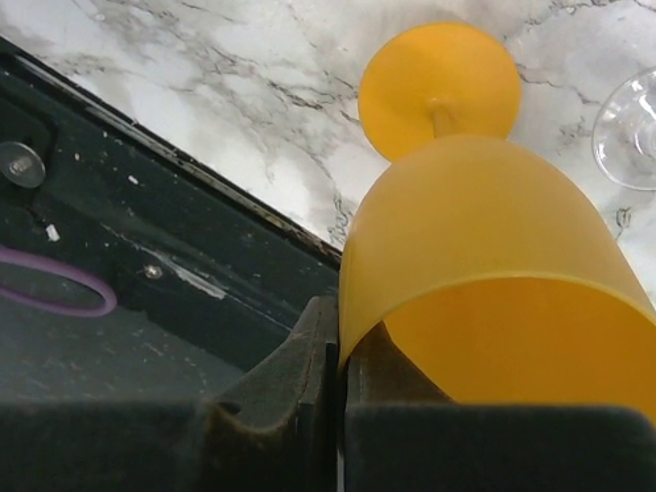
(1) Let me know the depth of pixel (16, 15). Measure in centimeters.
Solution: Close to 27.9 cm.
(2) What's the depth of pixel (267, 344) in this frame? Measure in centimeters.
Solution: 38.5 cm.
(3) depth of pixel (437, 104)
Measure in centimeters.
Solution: The depth is 23.5 cm.
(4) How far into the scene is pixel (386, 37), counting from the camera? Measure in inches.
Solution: Its depth is about 9.9 in.
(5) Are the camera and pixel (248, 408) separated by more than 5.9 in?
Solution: No
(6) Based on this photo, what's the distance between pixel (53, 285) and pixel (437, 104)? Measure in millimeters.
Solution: About 303 mm.
